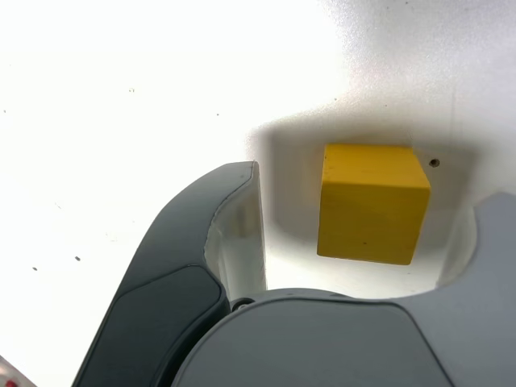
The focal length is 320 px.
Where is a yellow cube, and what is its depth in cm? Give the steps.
Location: (372, 204)
Edges: (320, 197), (427, 208)
Span in the image = sqrt((427 - 320)**2 + (208 - 197)**2) = 108 px
Physical span ~ 3.9 cm
Depth = focal length * physical span / span in the image = 320 * 3.9 / 108 = 11.6 cm
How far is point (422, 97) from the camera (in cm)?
13.6
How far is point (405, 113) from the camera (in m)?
0.141
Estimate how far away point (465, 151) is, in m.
0.143
